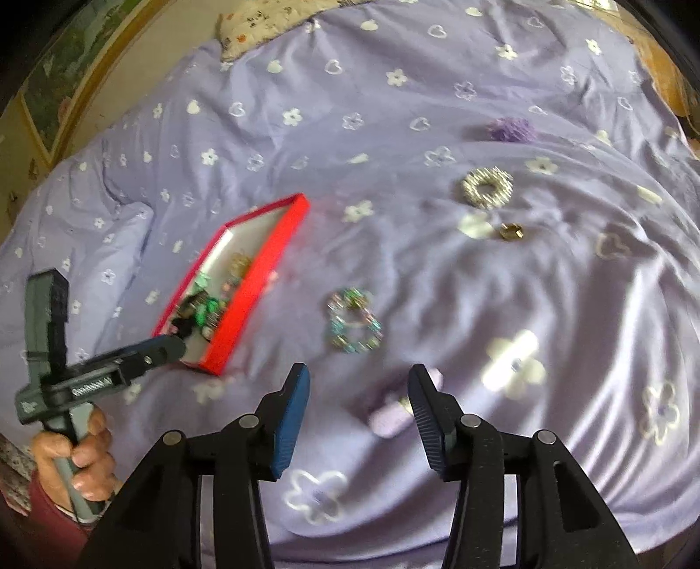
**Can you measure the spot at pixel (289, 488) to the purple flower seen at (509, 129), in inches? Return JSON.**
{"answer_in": 19}

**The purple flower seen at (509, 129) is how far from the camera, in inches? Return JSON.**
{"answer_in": 11}

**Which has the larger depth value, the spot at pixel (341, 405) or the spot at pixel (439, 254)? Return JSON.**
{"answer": "spot at pixel (439, 254)"}

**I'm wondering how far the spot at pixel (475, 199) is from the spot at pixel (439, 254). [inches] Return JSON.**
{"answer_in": 3}

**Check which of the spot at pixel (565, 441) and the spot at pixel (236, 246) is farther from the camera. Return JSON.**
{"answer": "spot at pixel (236, 246)"}

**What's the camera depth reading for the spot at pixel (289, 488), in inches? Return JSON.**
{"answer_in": 5}

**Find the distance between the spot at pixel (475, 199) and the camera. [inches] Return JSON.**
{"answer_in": 10}

